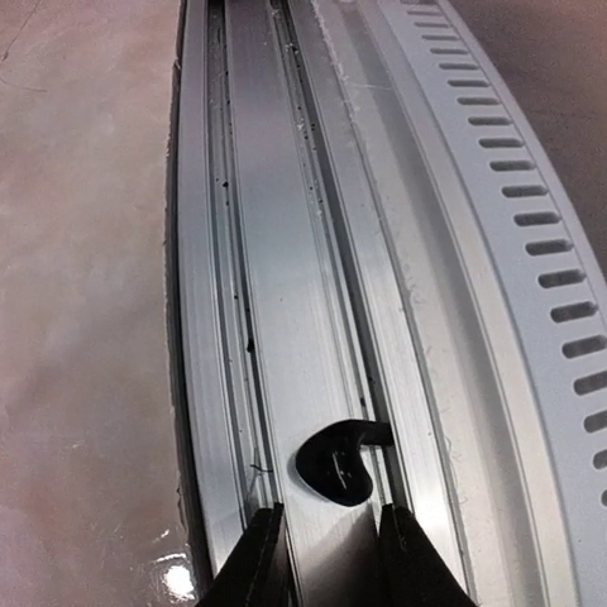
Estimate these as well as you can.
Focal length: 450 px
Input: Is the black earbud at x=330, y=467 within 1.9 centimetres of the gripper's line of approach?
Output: Yep
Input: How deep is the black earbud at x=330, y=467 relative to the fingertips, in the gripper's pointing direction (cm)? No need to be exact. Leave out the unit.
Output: 1
